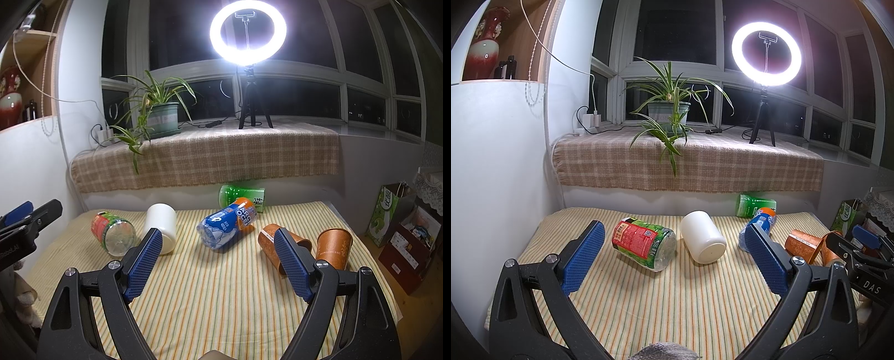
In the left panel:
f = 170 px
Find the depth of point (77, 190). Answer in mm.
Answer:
502
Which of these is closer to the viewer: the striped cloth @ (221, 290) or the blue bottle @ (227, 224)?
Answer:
striped cloth
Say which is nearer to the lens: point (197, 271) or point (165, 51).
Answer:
point (197, 271)
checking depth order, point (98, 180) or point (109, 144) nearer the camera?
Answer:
point (98, 180)
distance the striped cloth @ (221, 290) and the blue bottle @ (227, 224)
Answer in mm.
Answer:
125
